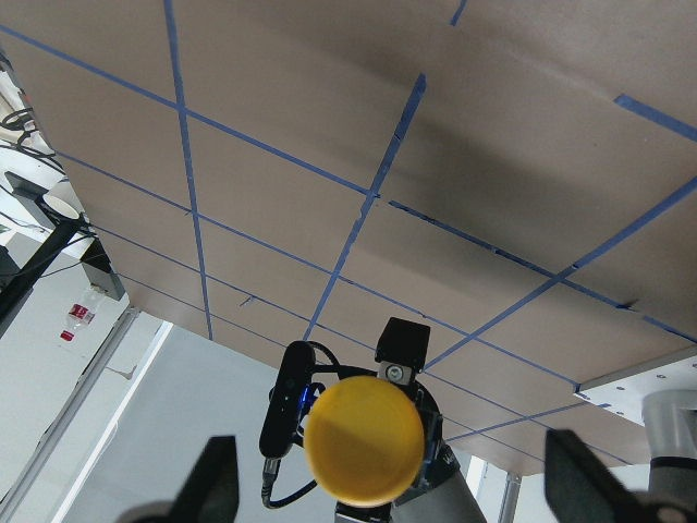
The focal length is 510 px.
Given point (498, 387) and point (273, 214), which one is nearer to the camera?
point (273, 214)

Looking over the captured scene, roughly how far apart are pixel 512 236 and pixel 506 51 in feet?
0.76

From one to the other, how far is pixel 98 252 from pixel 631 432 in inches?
48.39

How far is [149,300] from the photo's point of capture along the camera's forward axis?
51.27 inches

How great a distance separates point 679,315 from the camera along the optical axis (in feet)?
1.89

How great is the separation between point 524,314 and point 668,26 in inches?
16.98

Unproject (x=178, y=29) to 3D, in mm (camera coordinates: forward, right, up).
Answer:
(480, -164, 220)

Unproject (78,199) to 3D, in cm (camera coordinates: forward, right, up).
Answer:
(91.4, -49.1, 11.1)

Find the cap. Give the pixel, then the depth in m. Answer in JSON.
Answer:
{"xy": [362, 438], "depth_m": 0.179}

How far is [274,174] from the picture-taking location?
2.057ft

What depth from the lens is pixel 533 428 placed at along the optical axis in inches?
42.34

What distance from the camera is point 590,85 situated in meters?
0.38

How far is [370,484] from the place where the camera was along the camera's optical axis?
17.2 centimetres

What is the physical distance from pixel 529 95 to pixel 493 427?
3.079ft

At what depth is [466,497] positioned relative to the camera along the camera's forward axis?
0.45 m

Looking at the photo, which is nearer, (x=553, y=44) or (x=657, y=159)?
(x=553, y=44)

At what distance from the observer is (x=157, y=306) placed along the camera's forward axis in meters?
1.33

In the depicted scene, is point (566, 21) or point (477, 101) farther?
point (477, 101)
